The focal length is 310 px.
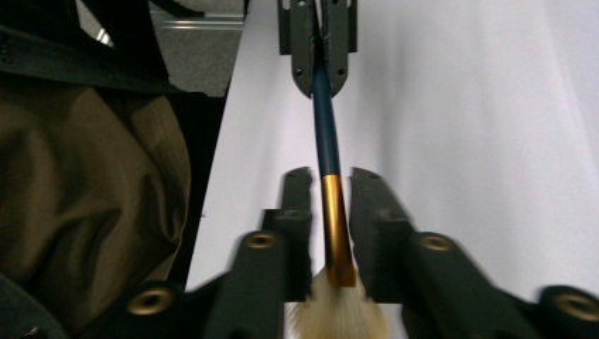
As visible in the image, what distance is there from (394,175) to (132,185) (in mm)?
256

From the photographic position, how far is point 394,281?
8.1 cm

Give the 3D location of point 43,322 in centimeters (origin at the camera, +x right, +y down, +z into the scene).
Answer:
(-20.6, 12.3, 24.6)

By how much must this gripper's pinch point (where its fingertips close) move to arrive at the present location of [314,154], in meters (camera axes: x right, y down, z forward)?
(0.003, -0.018, 0.124)

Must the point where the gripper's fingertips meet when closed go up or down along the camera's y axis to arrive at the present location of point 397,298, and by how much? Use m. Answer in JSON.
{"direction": "down", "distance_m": 0.028}

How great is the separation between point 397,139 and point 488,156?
0.07 metres

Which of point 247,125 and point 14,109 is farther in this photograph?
point 14,109

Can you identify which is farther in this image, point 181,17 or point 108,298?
point 181,17

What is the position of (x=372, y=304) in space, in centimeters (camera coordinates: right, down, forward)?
(2.0, 3.7, 8.5)

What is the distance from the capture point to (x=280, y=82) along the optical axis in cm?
26.6

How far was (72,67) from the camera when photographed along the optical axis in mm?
326

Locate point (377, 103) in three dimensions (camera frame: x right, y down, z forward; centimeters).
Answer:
(6.4, -5.3, 24.9)

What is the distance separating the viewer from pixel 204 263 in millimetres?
210

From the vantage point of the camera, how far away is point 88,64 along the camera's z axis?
345 millimetres

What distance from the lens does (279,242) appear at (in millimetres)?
73

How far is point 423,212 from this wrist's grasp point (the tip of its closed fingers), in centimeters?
12.6

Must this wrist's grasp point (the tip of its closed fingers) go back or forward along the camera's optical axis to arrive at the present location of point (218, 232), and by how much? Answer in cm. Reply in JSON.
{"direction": "forward", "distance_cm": 10.5}

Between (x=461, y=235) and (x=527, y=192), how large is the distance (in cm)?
5.7

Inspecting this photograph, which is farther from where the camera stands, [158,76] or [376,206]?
[158,76]

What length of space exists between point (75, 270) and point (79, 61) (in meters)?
0.22

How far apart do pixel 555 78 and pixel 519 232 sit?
136 mm

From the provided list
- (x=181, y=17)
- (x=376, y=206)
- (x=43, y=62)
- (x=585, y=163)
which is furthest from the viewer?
(x=181, y=17)

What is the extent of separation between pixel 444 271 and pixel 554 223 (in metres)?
0.20

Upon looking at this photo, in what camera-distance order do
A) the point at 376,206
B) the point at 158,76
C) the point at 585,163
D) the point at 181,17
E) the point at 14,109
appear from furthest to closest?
the point at 181,17 → the point at 158,76 → the point at 14,109 → the point at 585,163 → the point at 376,206

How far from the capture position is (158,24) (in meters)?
1.15

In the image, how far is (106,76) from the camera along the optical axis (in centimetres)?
35.6

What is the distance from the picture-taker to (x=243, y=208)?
22.4cm
